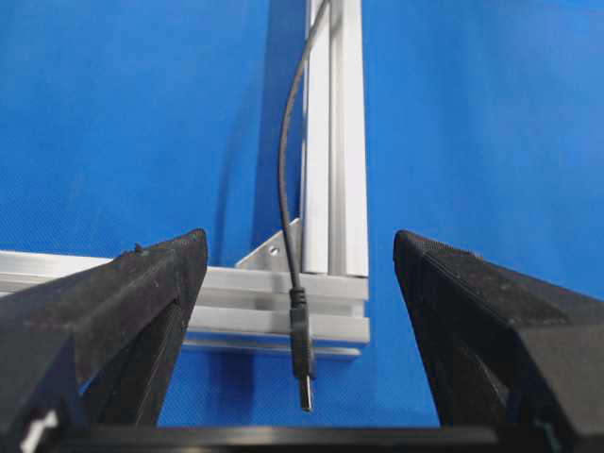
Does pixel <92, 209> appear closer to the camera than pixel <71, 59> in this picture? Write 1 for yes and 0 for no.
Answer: 1
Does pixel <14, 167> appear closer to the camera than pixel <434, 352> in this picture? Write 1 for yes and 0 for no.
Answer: 0
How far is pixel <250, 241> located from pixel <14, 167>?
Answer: approximately 0.127 meters
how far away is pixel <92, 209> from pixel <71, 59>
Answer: approximately 0.104 meters
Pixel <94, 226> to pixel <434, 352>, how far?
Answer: approximately 0.210 meters
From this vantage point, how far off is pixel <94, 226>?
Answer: approximately 0.296 meters
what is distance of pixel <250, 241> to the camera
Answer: approximately 0.304 meters
